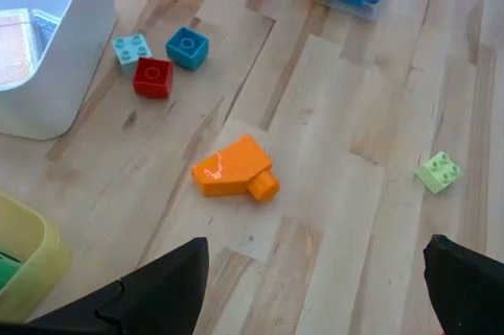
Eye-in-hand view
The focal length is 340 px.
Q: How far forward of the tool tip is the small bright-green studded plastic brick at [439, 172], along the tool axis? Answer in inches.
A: 9.4 inches
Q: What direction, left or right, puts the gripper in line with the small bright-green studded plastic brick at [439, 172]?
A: right
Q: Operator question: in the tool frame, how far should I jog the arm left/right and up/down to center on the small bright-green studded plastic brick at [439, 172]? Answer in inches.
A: right by 5.9 inches / down by 1.8 inches
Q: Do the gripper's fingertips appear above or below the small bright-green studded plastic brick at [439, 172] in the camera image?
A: below
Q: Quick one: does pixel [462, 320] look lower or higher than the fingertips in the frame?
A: lower
